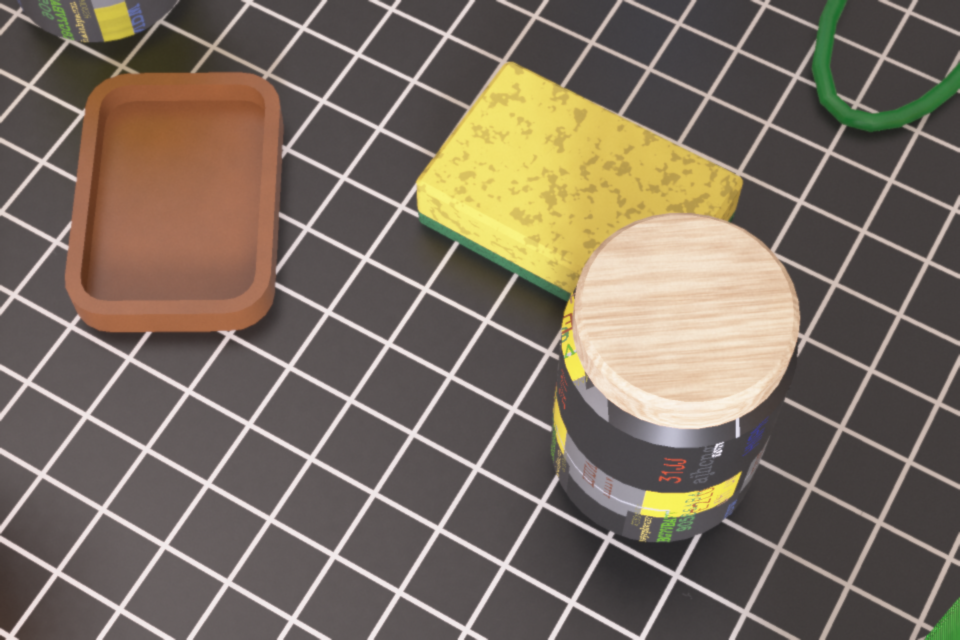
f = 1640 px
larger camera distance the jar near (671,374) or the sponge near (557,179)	the sponge
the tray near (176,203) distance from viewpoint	57.9 cm
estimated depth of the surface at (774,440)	54.1 cm
